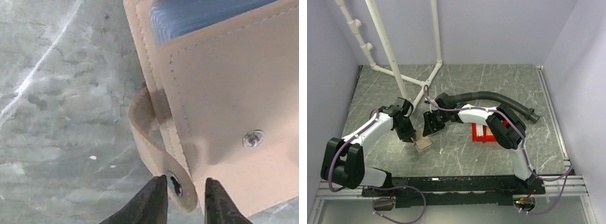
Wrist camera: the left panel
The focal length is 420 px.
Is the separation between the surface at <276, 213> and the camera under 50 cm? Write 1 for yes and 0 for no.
1
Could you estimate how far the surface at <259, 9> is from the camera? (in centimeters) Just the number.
12.3
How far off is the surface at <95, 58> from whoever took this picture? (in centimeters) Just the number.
16.5
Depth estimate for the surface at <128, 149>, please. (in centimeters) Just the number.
19.8
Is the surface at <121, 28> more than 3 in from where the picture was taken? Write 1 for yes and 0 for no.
1
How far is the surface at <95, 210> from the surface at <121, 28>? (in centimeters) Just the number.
11.0
